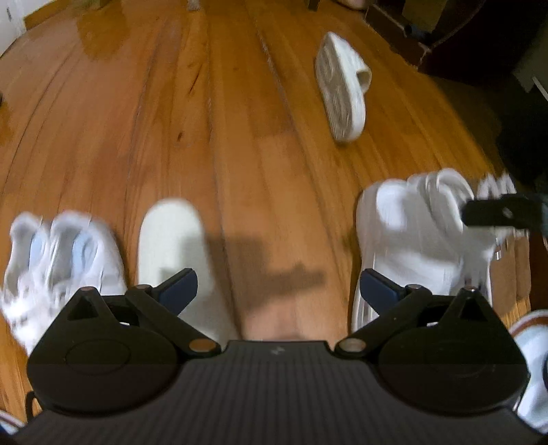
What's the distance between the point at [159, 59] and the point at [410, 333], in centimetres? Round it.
64 cm
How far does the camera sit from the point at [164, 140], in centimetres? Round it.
36 cm
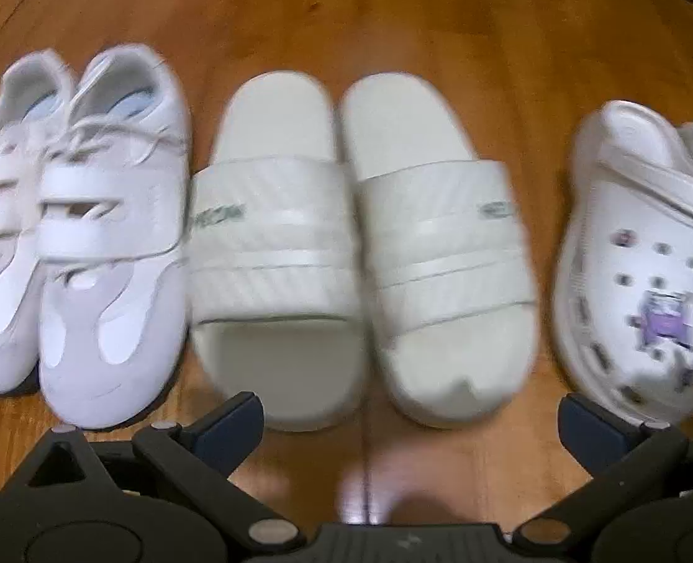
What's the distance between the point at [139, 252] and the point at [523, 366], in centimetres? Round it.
23 cm
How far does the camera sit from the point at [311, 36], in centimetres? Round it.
40 cm
